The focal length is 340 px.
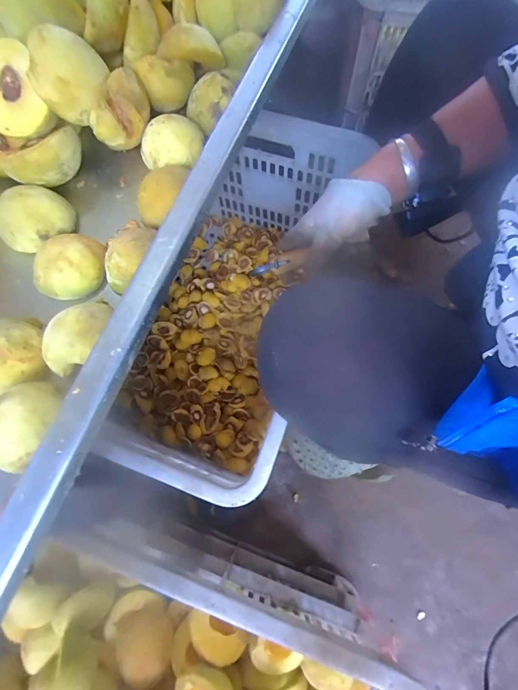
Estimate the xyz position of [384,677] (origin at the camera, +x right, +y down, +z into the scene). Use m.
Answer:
(0.104, 0.274, 0.279)

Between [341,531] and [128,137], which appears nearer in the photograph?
[128,137]

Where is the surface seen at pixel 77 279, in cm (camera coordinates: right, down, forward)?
(-14.4, -5.2, 27.0)

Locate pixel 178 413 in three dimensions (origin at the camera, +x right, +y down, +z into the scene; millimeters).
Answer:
(-136, 116, 576)

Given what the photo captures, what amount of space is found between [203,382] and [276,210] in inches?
14.38

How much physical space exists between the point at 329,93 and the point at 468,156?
64.8 cm

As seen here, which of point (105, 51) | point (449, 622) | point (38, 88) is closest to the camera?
point (38, 88)

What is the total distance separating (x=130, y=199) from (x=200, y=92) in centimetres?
11.7

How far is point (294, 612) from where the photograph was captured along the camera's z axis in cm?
36.9

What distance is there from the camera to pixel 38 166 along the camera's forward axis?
286 mm

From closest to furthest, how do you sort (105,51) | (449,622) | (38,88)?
1. (38,88)
2. (105,51)
3. (449,622)

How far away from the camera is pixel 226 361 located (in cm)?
60.9

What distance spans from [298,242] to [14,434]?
0.309m

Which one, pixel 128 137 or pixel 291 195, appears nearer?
pixel 128 137

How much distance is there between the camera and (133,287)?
0.749 feet

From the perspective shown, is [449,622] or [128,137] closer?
[128,137]

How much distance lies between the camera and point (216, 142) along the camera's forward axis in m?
0.264

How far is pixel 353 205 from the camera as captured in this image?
33.3 cm

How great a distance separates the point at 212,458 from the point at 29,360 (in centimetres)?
36.5

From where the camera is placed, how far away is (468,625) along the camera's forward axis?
1.687ft

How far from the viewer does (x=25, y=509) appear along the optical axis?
17.9cm

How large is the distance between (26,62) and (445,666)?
2.859ft

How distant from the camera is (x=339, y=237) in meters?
0.343
